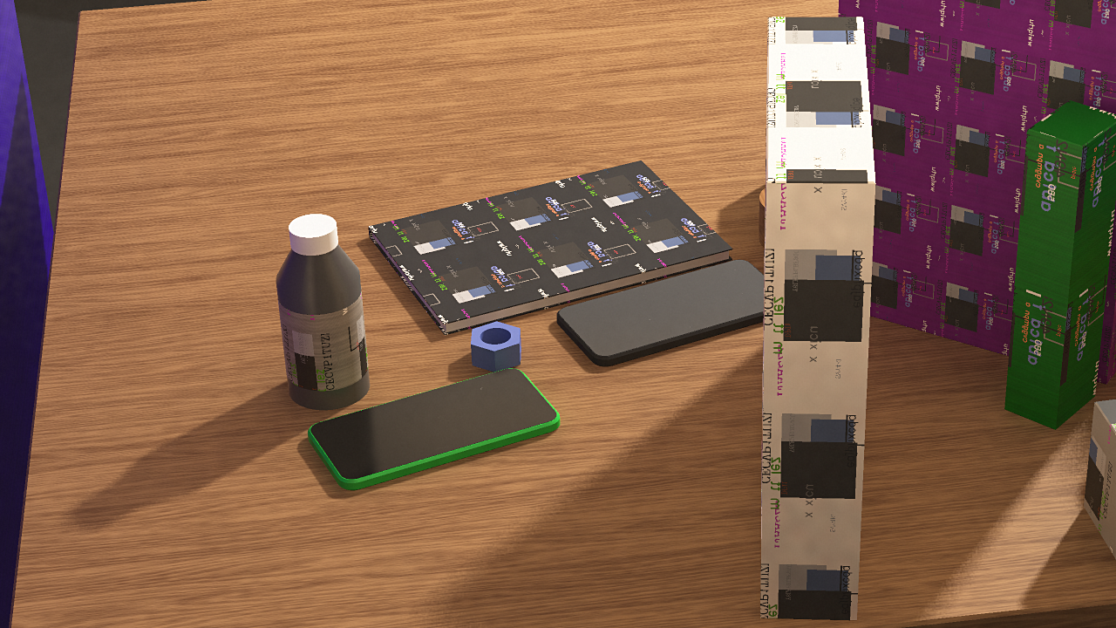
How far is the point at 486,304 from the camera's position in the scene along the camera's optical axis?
1.584 meters

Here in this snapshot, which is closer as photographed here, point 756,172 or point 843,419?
point 843,419

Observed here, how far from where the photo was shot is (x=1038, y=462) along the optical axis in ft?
4.669

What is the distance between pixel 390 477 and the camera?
1428mm

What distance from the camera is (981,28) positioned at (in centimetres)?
142.1

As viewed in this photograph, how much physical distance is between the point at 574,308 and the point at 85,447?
1.115 feet

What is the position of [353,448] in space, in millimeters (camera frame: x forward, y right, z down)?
(1446, -127, 84)

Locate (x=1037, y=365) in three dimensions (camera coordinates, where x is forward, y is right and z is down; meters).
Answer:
(1.439, 0.297, 0.032)

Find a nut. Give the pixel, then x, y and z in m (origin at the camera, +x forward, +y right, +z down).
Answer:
(495, 346), at (1.525, -0.041, 0.021)

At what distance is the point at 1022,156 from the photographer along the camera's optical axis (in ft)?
4.748

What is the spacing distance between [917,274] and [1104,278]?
143mm

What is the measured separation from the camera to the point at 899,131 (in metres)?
1.489

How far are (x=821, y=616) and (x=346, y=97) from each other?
749 mm

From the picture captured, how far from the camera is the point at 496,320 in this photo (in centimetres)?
158.3

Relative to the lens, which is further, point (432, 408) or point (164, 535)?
point (432, 408)

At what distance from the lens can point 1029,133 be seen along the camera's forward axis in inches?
53.83

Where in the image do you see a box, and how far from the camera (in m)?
(1062, 263), 1.392 m

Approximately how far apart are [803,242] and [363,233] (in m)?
0.583

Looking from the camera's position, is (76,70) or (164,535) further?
(76,70)
